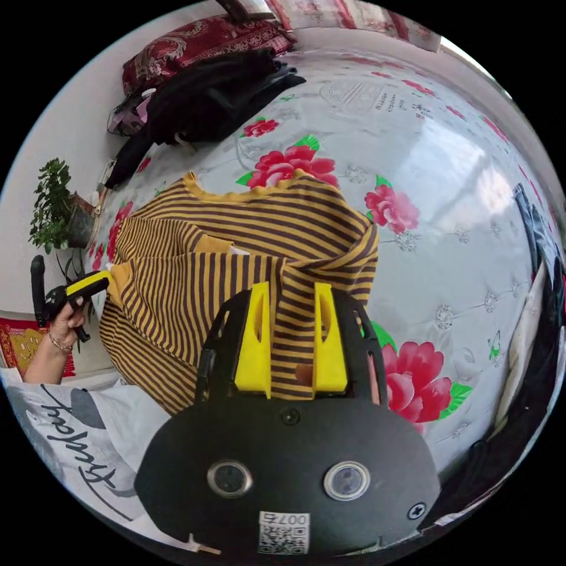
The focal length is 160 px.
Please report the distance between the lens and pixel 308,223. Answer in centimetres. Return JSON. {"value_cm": 23.5}
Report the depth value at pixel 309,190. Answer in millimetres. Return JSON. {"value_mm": 231}
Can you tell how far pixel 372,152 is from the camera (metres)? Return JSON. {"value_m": 0.233}
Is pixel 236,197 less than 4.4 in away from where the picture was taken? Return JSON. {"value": false}
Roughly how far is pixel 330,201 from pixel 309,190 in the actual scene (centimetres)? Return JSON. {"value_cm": 3.9}
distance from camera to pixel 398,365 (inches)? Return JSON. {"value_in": 7.5}
